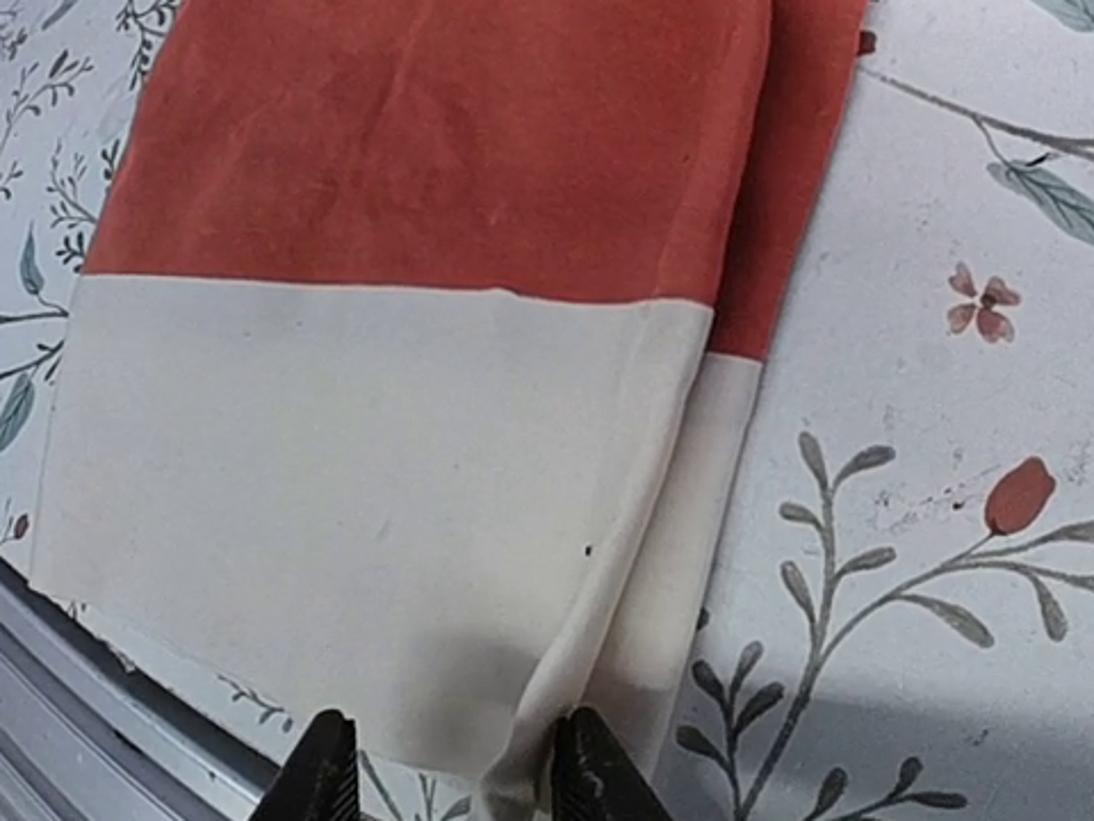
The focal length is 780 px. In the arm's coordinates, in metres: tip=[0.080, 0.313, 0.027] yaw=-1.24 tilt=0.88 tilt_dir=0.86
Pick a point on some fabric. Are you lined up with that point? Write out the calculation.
Fabric: pixel (406, 263)
Spot straight below the gripper: (506, 722)
Gap right in the picture ≈ -0.015 m
Gap up in the picture ≈ 0.075 m
Picture right, in the arm's axes = (cos(yaw), sin(yaw)) = (cos(-1.24), sin(-1.24)) = (0.325, -0.946)
Picture up, in the arm's axes = (-sin(yaw), cos(yaw)) = (0.946, 0.325)
Move = gap right * picture right + gap up * picture up = -0.015 * (0.325, -0.946) + 0.075 * (0.946, 0.325) = (0.066, 0.039) m
Goal = tip + move = (0.080, 0.313) + (0.066, 0.039) = (0.146, 0.352) m
Distance to move = sqrt(0.066^2 + 0.039^2) = 0.077 m
Lined up (within 0.02 m)? 0.077 >= 0.02, so no
